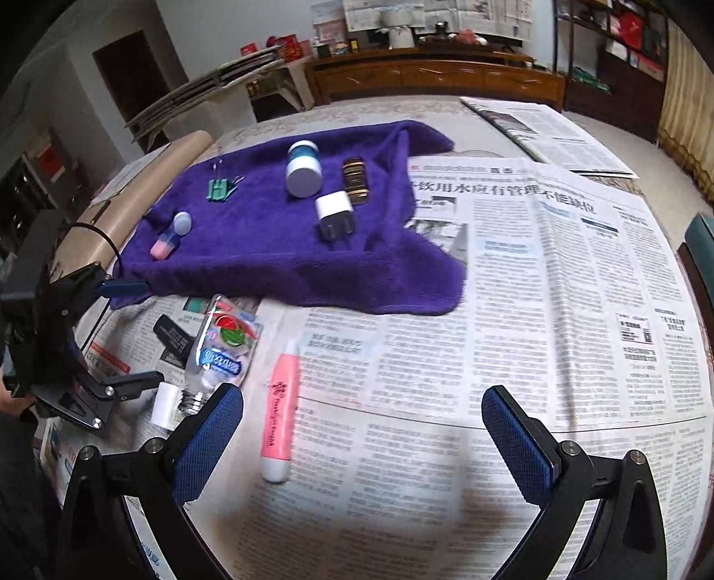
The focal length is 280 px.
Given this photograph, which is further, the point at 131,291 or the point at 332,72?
the point at 332,72

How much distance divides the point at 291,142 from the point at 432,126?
0.643ft

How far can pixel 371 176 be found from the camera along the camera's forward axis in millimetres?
268

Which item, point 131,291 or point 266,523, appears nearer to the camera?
point 266,523

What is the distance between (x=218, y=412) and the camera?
85mm

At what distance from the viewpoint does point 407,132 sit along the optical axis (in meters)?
0.262

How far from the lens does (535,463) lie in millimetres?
58

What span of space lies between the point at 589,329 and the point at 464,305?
0.305ft

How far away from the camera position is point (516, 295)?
16.7 cm

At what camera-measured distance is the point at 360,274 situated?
167 millimetres

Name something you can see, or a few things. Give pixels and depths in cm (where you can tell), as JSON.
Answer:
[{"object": "purple towel", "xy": [284, 249]}, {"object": "pink highlighter", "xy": [279, 416], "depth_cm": 14.2}, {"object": "newspaper", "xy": [539, 286], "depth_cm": 16.6}]

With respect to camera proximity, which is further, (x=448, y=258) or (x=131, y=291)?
(x=131, y=291)

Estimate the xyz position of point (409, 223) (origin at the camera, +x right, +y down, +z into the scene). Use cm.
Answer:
(4.3, -5.5, 22.5)

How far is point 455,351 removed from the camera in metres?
0.156

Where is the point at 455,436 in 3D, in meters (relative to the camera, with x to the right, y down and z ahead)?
(0.052, 0.077, 0.128)

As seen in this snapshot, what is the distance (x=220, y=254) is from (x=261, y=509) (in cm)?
22.1

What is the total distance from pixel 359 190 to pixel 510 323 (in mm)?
168

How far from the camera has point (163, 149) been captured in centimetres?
50.1
